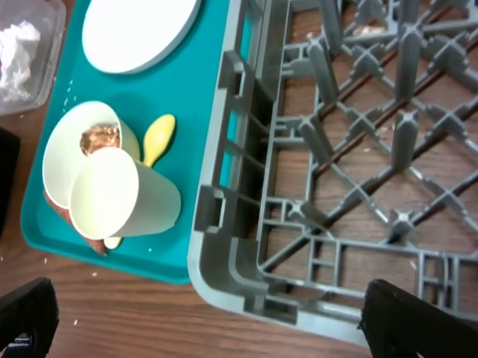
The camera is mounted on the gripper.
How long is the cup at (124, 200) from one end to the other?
~10.1 cm
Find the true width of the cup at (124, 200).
~6.9 cm
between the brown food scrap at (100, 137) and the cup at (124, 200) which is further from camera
the brown food scrap
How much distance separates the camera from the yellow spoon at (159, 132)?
~34.7 cm
